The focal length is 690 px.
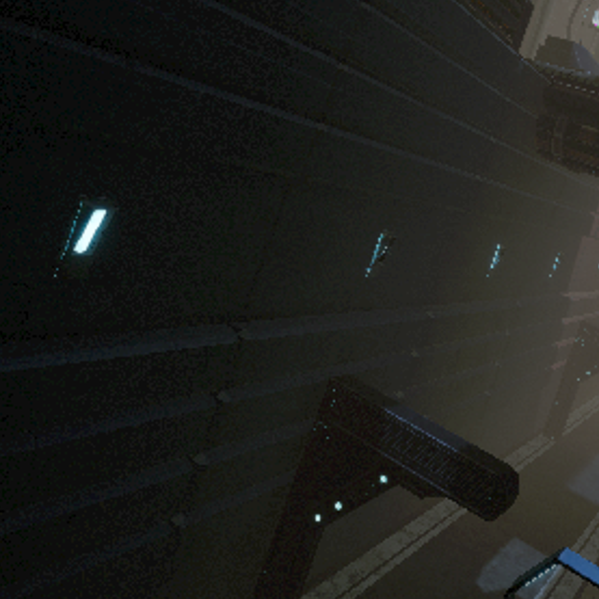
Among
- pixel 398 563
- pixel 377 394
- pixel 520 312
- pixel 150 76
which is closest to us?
pixel 150 76

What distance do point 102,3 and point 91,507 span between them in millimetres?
6008

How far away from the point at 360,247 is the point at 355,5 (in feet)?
14.8

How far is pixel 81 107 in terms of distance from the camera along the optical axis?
6.96 meters

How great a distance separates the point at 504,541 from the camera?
19.9 m

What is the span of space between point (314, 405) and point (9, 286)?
6.43 meters

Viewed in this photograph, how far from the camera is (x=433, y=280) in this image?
1522 centimetres

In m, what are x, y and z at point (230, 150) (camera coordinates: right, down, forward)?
(-0.83, -1.84, 8.64)

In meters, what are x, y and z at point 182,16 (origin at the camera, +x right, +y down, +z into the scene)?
(-1.24, -2.98, 7.25)

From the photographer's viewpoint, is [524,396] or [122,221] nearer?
[122,221]

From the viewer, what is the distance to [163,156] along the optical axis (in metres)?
8.24

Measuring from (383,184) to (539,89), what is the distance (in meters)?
6.23

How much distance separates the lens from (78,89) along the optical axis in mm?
6852

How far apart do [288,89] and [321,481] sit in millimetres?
7074

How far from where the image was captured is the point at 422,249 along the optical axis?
14231 millimetres

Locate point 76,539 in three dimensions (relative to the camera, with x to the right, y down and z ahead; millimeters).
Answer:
(-2480, 2673, 9758)

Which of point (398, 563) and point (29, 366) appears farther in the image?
point (398, 563)

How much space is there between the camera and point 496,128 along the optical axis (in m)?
14.3

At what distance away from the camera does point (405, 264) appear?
13.9 m

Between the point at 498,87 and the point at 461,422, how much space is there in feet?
32.1

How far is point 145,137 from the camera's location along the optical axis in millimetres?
7663

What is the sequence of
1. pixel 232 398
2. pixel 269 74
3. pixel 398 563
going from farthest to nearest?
1. pixel 398 563
2. pixel 232 398
3. pixel 269 74

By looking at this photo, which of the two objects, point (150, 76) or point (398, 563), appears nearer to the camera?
point (150, 76)
